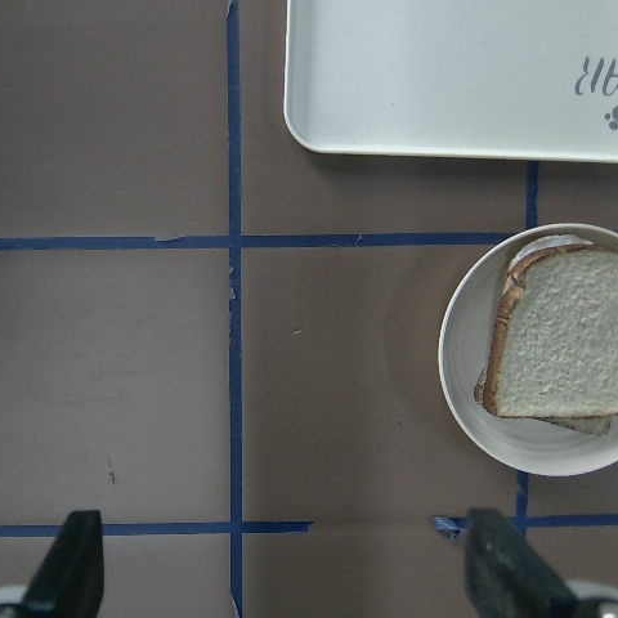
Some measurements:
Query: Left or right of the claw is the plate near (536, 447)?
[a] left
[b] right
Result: b
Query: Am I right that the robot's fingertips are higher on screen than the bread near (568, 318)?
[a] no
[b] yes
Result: a
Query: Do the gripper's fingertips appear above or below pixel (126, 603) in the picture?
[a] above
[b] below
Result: a
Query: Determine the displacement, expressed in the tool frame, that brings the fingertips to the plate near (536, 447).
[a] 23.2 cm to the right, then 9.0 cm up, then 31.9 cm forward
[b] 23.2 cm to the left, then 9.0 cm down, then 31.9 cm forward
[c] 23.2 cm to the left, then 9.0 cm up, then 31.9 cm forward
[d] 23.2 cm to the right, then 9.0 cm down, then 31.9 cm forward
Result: d
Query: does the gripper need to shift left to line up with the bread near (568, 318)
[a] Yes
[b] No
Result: b
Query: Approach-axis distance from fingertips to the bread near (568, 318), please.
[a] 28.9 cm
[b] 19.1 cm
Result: a
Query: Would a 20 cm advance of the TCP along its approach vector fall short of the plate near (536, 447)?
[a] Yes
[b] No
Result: a
